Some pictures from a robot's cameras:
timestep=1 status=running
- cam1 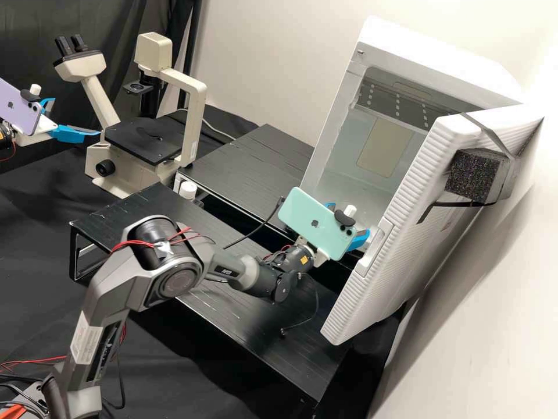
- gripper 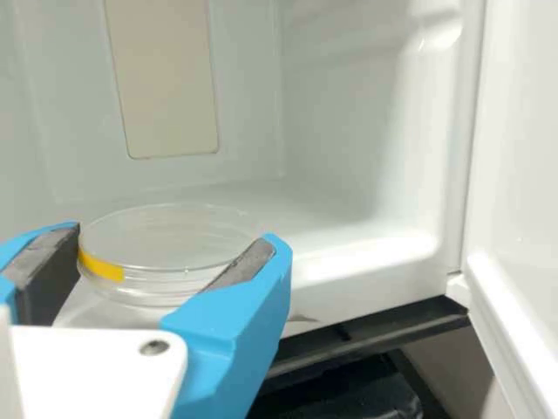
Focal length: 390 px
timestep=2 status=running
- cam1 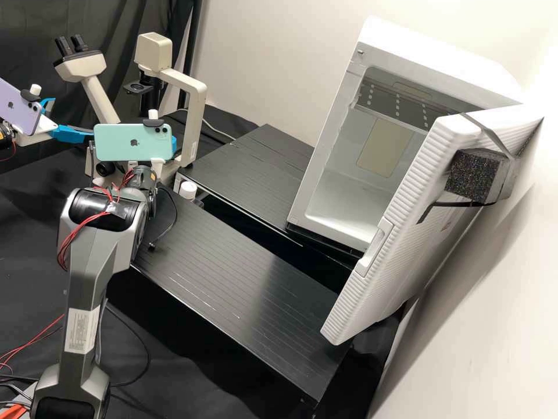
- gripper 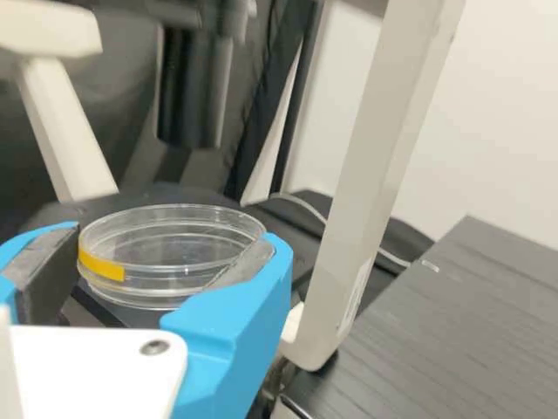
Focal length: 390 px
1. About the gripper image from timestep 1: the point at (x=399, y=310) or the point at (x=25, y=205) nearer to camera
the point at (x=399, y=310)
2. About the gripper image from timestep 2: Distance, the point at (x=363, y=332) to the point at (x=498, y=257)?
0.289 m
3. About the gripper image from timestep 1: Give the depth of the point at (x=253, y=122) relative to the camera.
0.452 m
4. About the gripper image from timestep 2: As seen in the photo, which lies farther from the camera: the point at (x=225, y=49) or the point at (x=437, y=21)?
the point at (x=225, y=49)
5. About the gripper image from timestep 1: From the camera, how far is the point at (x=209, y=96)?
0.430 m
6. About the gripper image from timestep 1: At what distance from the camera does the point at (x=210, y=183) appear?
0.458 m
